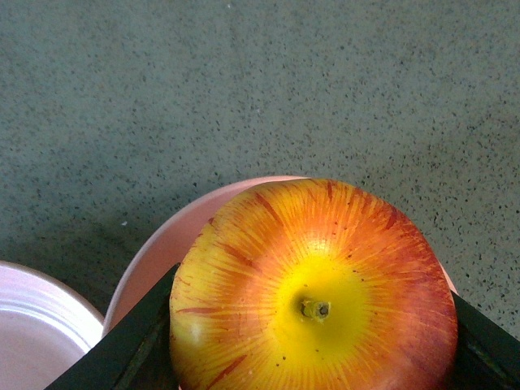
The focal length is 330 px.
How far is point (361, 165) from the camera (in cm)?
20.7
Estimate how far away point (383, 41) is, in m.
0.25
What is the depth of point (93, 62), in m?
0.23
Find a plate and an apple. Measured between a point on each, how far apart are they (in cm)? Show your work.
Plate: at (51, 327), depth ≈ 15.0 cm
Apple: at (309, 286), depth ≈ 6.9 cm
Offset in the image plane ≈ 11.5 cm
Depth offset = 15.0 - 6.9 = 8.1 cm
Distance = √(offset in the image plane² + depth offset²) = √(11.5² + 8.1²) = 14.1 cm
